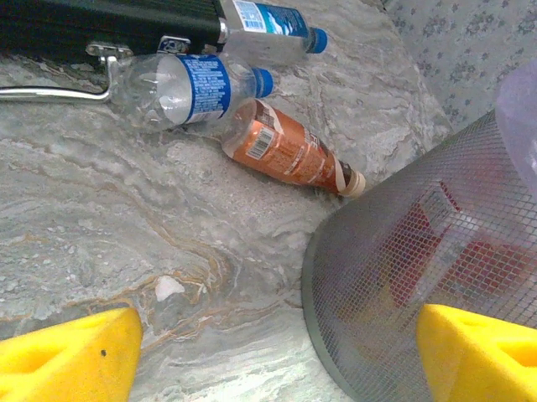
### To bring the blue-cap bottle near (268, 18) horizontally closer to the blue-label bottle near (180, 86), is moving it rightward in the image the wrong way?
yes

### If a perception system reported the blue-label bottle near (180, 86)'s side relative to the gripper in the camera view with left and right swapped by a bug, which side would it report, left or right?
right

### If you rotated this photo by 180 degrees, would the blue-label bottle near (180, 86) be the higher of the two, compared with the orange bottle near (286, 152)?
no

